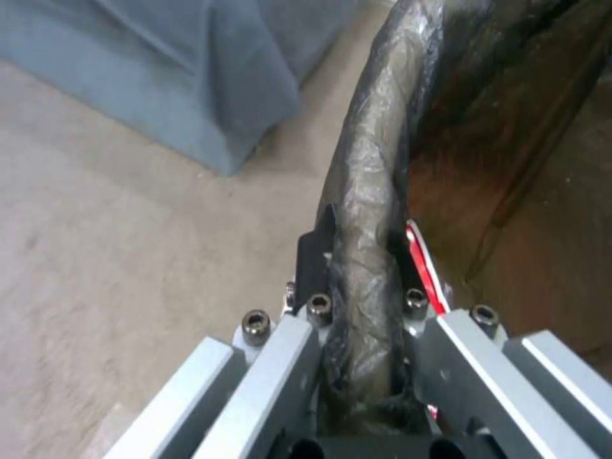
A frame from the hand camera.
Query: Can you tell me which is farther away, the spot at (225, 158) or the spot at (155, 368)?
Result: the spot at (225, 158)
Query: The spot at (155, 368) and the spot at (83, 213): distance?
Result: approximately 0.275 m
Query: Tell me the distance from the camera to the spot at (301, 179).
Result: approximately 0.614 m
